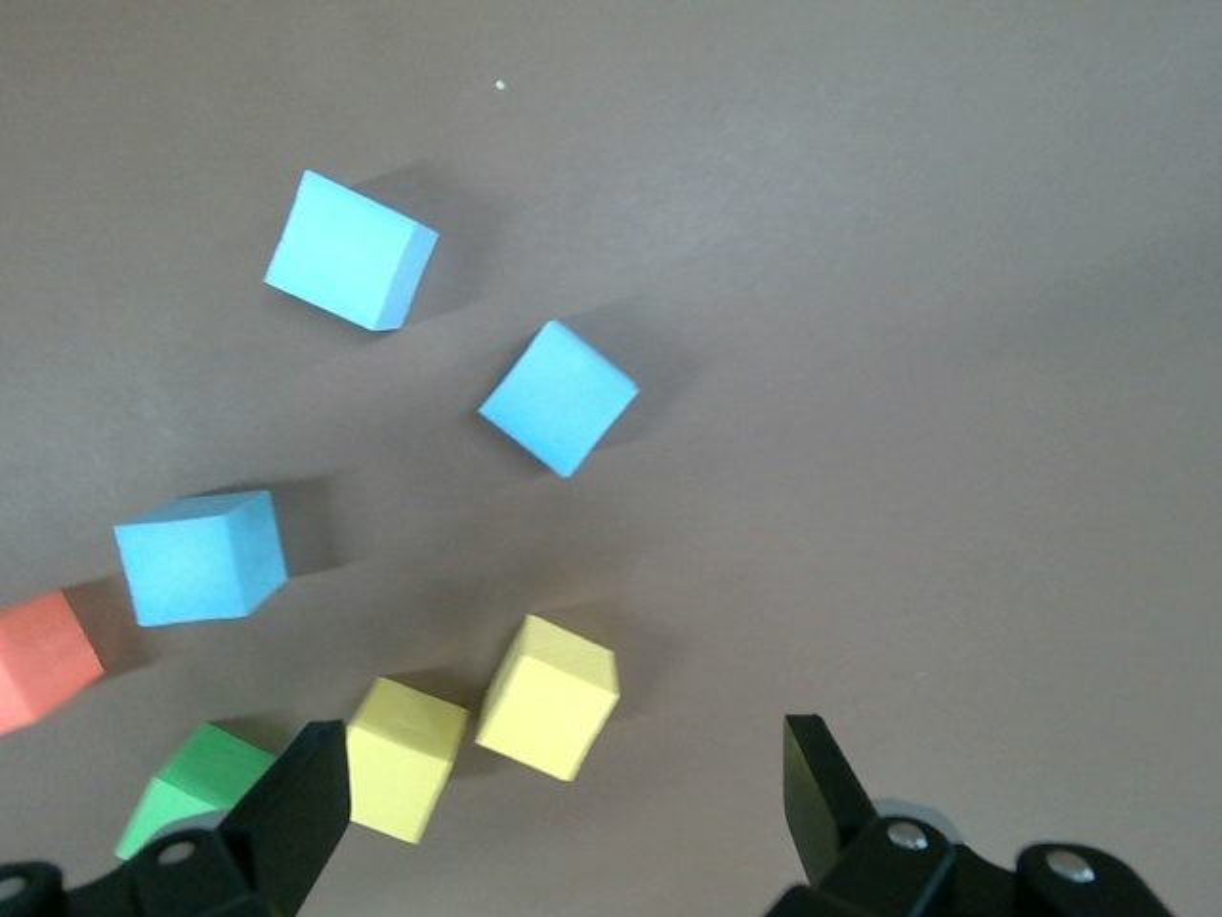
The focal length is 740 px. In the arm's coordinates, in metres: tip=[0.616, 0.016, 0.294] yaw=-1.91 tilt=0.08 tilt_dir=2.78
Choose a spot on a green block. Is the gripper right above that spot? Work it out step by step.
Green block: pixel (214, 768)
Going straight down, the gripper lands at: (593, 465)
Offset right in the image ≈ -0.240 m
Offset up in the image ≈ -0.184 m
Image right, in the arm's axes = (cos(yaw), sin(yaw)) = (cos(-1.91), sin(-1.91)) = (-0.333, -0.943)
Image up, in the arm's axes = (-sin(yaw), cos(yaw)) = (0.943, -0.333)
Move = offset right × image right + offset up × image up = -0.240 × (-0.333, -0.943) + (-0.184) × (0.943, -0.333) = (-0.094, 0.288) m
Target = tip + move = (0.616, 0.016) + (-0.094, 0.288) = (0.522, 0.304) m
Distance to move = √((-0.094)² + 0.288²) = 0.303 m
Lined up (within 0.02 m)? 0.303 ≥ 0.02, so no
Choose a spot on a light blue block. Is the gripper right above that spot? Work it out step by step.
Light blue block: pixel (562, 396)
Going straight down, the gripper lands at: (593, 465)
Offset right in the image ≈ -0.014 m
Offset up in the image ≈ 0.049 m
Image right, in the arm's axes = (cos(yaw), sin(yaw)) = (cos(-1.91), sin(-1.91)) = (-0.333, -0.943)
Image up, in the arm's axes = (-sin(yaw), cos(yaw)) = (0.943, -0.333)
Move = offset right × image right + offset up × image up = -0.014 × (-0.333, -0.943) + 0.049 × (0.943, -0.333) = (0.051, -0.003) m
Target = tip + move = (0.616, 0.016) + (0.051, -0.003) = (0.667, 0.013) m
Distance to move = √(0.051² + (-0.003)²) = 0.051 m
Lined up (within 0.02 m)? 0.051 ≥ 0.02, so no
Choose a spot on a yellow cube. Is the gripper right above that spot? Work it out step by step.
Yellow cube: pixel (554, 692)
Going straight down, the gripper lands at: (593, 465)
Offset right in the image ≈ -0.023 m
Offset up in the image ≈ -0.121 m
Image right, in the arm's axes = (cos(yaw), sin(yaw)) = (cos(-1.91), sin(-1.91)) = (-0.333, -0.943)
Image up, in the arm's axes = (-sin(yaw), cos(yaw)) = (0.943, -0.333)
Move = offset right × image right + offset up × image up = -0.023 × (-0.333, -0.943) + (-0.121) × (0.943, -0.333) = (-0.106, 0.062) m
Target = tip + move = (0.616, 0.016) + (-0.106, 0.062) = (0.510, 0.078) m
Distance to move = √((-0.106)² + 0.062²) = 0.123 m
Lined up (within 0.02 m)? 0.123 ≥ 0.02, so no
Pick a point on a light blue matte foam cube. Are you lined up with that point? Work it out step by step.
Light blue matte foam cube: pixel (350, 256)
Going straight down, the gripper lands at: (593, 465)
Offset right in the image ≈ -0.119 m
Offset up in the image ≈ 0.122 m
Image right, in the arm's axes = (cos(yaw), sin(yaw)) = (cos(-1.91), sin(-1.91)) = (-0.333, -0.943)
Image up, in the arm's axes = (-sin(yaw), cos(yaw)) = (0.943, -0.333)
Move = offset right × image right + offset up × image up = -0.119 × (-0.333, -0.943) + 0.122 × (0.943, -0.333) = (0.155, 0.072) m
Target = tip + move = (0.616, 0.016) + (0.155, 0.072) = (0.771, 0.088) m
Distance to move = √(0.155² + 0.072²) = 0.171 m
Lined up (within 0.02 m)? 0.171 ≥ 0.02, so no
